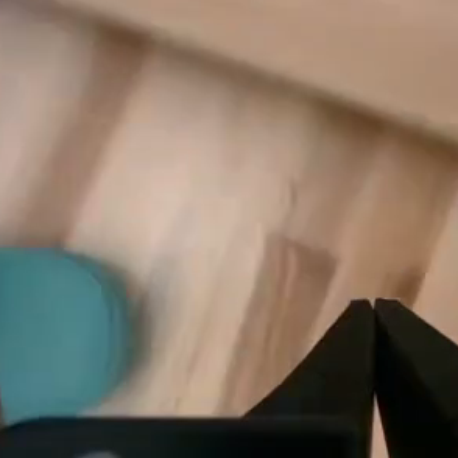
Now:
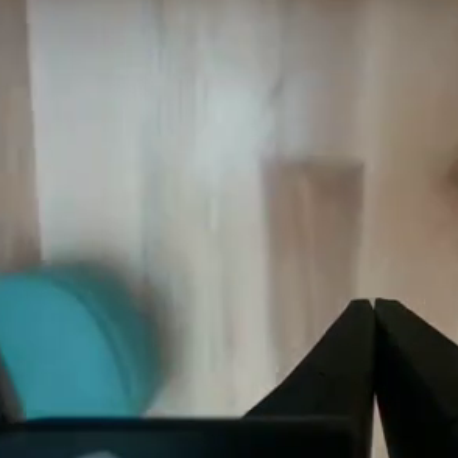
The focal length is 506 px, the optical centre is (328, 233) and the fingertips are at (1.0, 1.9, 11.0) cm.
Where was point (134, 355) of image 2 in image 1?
[120, 346]
